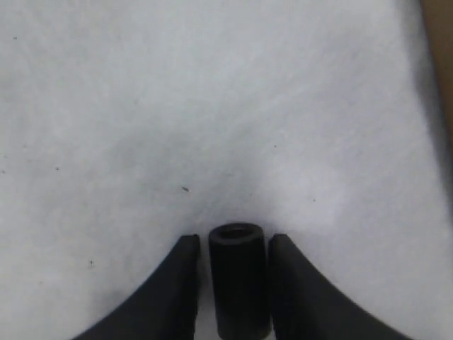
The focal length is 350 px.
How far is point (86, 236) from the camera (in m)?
0.12
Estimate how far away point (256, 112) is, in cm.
11.3
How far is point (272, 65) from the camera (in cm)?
11.0
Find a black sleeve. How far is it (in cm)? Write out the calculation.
Position in the image: (238, 282)
Opposite edges: (212, 284), (266, 280)
Size in the image = sqrt((266 - 212)**2 + (284 - 280)**2) = 54 px
Real size ~ 1.7 cm
Depth = focal length * real size / size in the image = 350 * 1.7 / 54 = 11.0 cm
